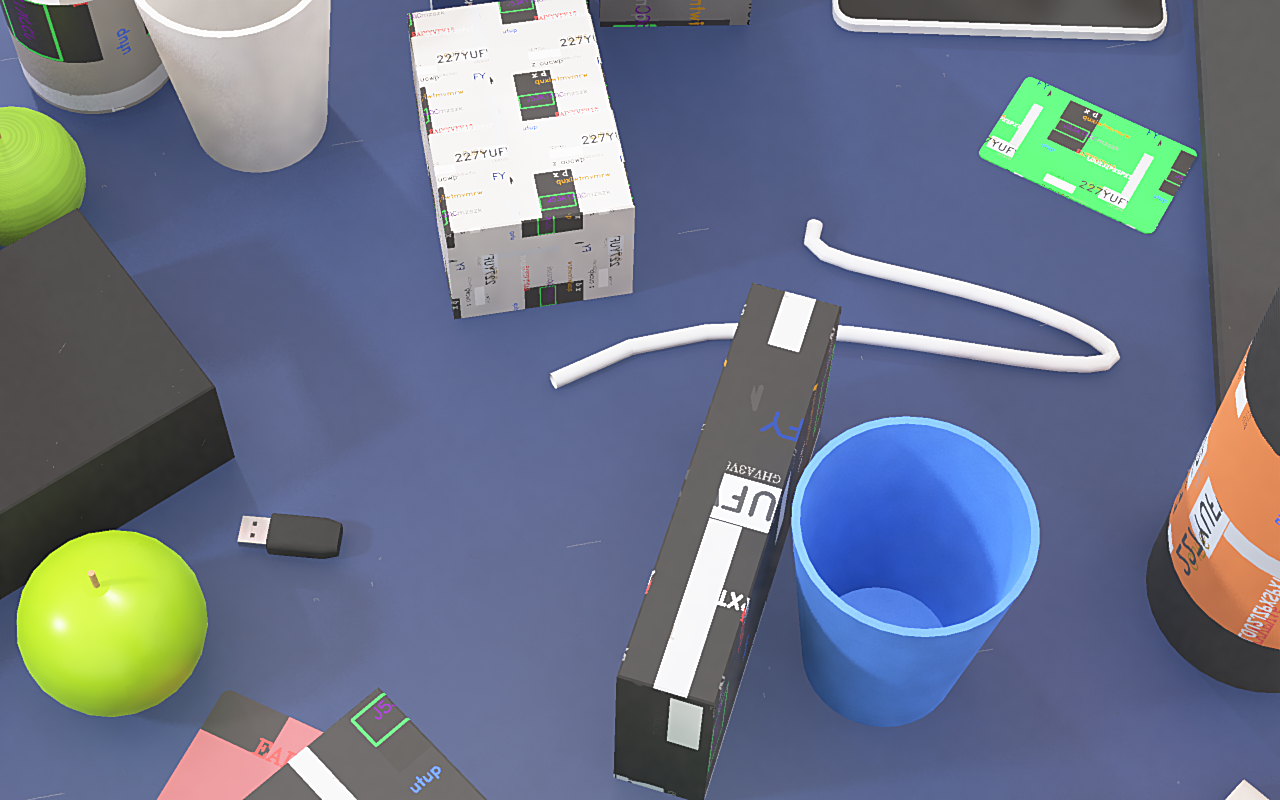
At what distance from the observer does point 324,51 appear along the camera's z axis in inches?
37.18

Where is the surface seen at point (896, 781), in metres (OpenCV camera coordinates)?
(0.098, 0.146, 0.843)

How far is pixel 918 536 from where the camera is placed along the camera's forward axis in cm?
84.8

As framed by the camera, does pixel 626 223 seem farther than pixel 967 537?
Yes

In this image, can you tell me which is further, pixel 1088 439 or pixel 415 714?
pixel 1088 439

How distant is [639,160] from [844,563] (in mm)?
232

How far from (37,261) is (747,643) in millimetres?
325

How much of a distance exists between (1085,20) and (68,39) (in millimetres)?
463

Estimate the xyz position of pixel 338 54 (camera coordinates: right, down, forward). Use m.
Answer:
(-0.140, -0.160, 1.021)

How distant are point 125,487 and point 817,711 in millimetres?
287

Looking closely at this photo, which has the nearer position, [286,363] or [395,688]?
[395,688]

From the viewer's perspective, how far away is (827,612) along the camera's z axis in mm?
771

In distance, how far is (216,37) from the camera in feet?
2.908

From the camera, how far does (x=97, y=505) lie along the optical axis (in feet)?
2.851

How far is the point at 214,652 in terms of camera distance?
2.837 ft

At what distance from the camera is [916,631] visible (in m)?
0.753

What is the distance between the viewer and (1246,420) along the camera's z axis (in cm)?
75.5
